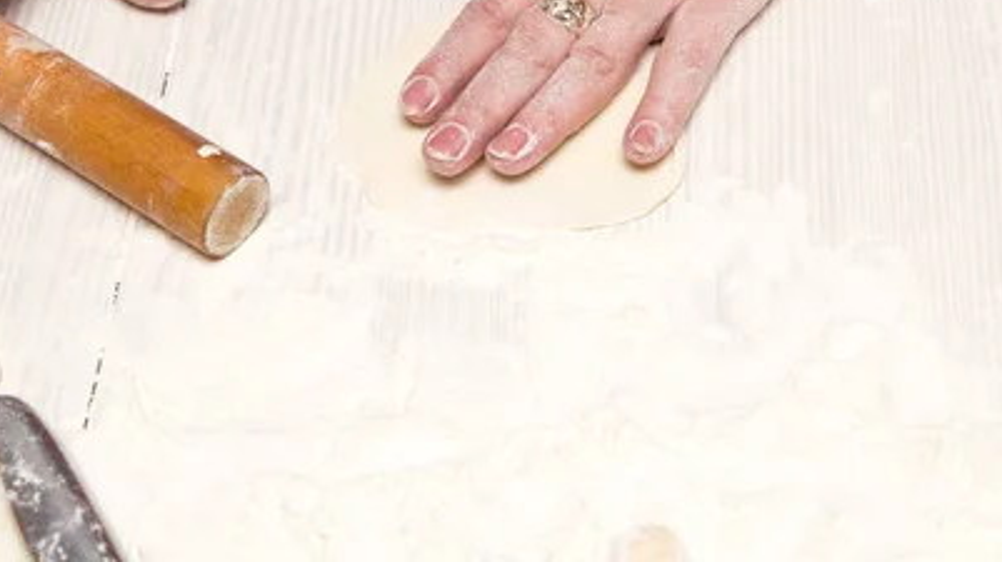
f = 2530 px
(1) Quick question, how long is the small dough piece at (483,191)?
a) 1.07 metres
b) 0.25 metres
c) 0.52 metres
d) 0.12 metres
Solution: d) 0.12 metres
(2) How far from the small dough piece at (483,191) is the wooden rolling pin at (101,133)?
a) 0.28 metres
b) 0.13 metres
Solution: b) 0.13 metres
